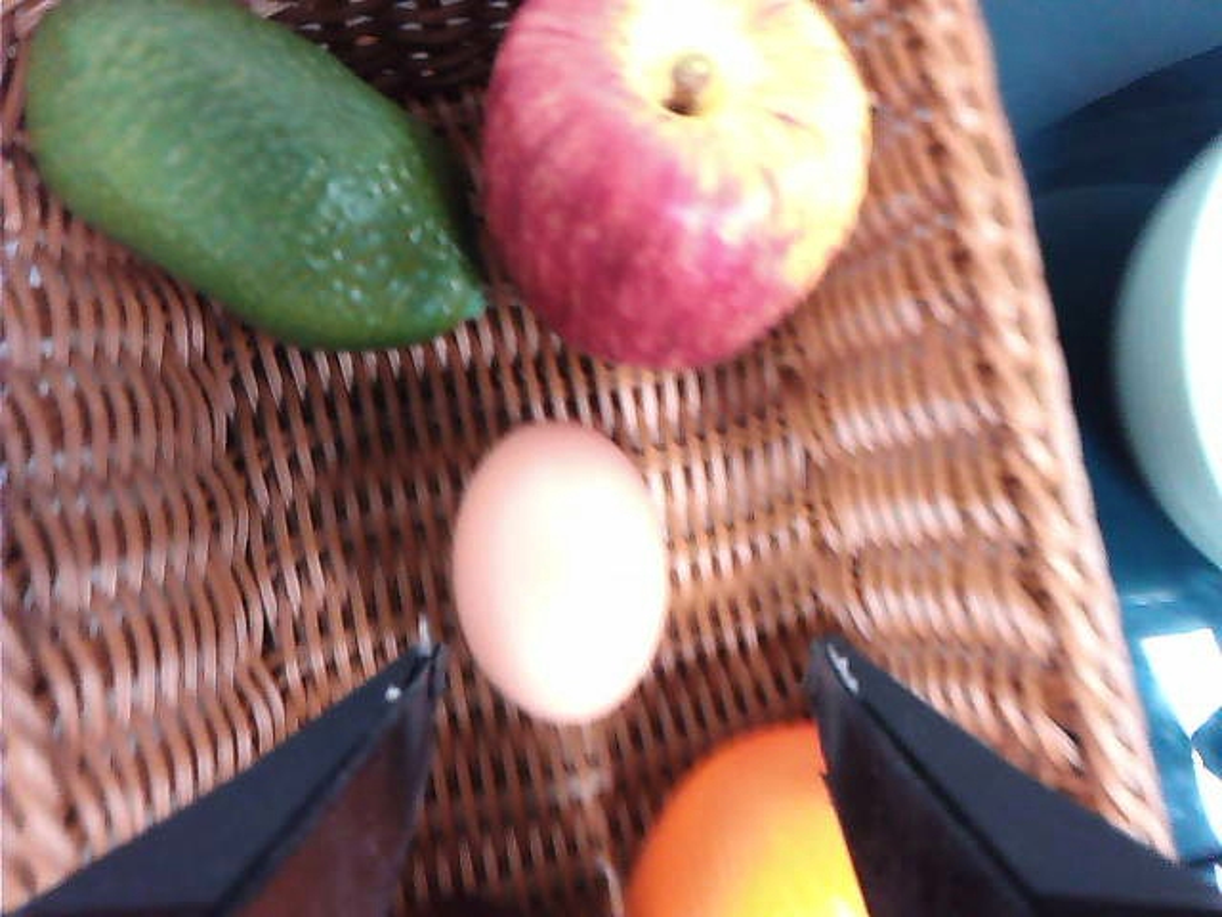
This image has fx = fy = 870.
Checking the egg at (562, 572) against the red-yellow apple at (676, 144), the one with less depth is the red-yellow apple.
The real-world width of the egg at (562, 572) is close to four centimetres.
